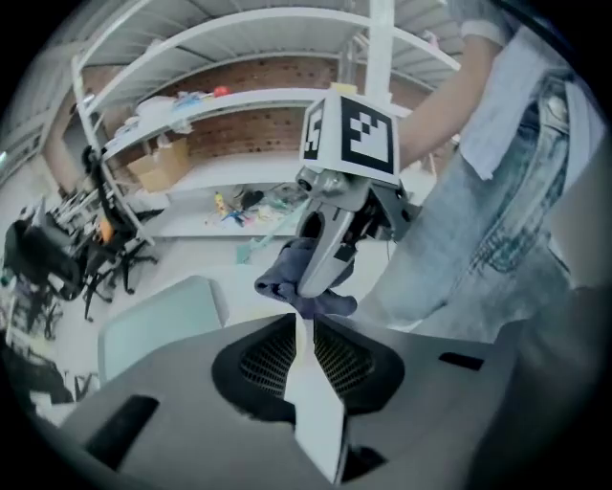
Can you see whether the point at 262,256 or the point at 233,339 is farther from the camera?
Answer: The point at 262,256 is further away.
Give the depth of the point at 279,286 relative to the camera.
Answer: I'd estimate 0.144m.
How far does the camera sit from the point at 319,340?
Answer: 0.096m from the camera.
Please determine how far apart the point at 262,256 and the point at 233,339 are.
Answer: The distance is about 1.076m.
